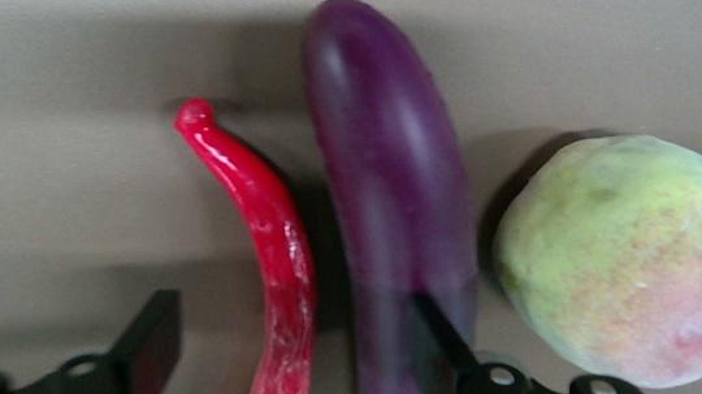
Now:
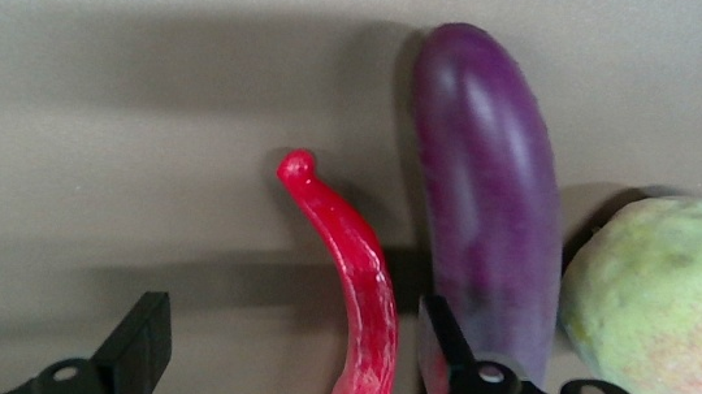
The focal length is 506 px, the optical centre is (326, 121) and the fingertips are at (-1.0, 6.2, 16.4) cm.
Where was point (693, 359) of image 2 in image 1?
[616, 296]
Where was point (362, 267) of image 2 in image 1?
[270, 221]
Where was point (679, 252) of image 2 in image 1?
[603, 188]
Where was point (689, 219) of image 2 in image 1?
[617, 153]
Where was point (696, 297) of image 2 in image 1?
[617, 231]
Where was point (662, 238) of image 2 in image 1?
[589, 176]
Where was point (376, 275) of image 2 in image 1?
[285, 230]
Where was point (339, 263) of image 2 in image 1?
[246, 216]
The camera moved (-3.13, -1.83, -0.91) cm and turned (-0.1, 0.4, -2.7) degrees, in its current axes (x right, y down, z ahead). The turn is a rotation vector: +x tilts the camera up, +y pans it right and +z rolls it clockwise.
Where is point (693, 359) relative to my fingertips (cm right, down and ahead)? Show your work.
Match in image 1: (616, 296)
Lens distortion: small
With the camera's turn undone = (616, 296) rotated by (0.1, -0.4, 2.7) degrees = (603, 308)
Parallax in x = 603 - 693 = -90 px
Pixels from centre = 603 - 326 = 277 px
Depth = (focal length × move right - pixels from centre × move ahead) / parallax = (506 × (-3.13) - 277 × (-0.91)) / (-90) = (-1583.78 - (-252.07)) / (-90) = -1331.71 / (-90) = 14.8 cm
Right of the camera ≈ 10.9 cm
Down from the camera ≈ 7.0 cm
Offset = (right, down, depth) - fingertips = (10.9, 7.0, 14.8) - (-1.0, 6.2, 16.4) = (11.9, 0.8, -1.6) cm
Would the fingertips close on that exact spot? no
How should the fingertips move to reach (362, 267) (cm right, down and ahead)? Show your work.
Match in image 1: (270, 221)
Lens distortion: small
With the camera's turn undone = (270, 221) rotated by (0.1, -0.4, 2.7) degrees = (262, 217)
Parallax in x = 262 - 362 = -100 px
Pixels from centre = 262 - 326 = -64 px
Depth = (focal length × move right - pixels from centre × move ahead) / parallax = (506 × (-3.13) - (-64) × (-0.91)) / (-100) = (-1583.78 - 58.24) / (-100) = -1642.02 / (-100) = 16.4 cm
Right of the camera = (x - centre x) × depth / focal length = (362 - 326) × 16.4 / 506 = 1.2 cm
Down from the camera = (y - centre y) × depth / focal length = (267 - 121) × 16.4 / 506 = 4.7 cm
Offset = (right, down, depth) - fingertips = (1.2, 4.7, 16.4) - (-1.0, 6.2, 16.4) = (2.2, -1.5, 0.0) cm
Would the fingertips close on that exact spot? maybe
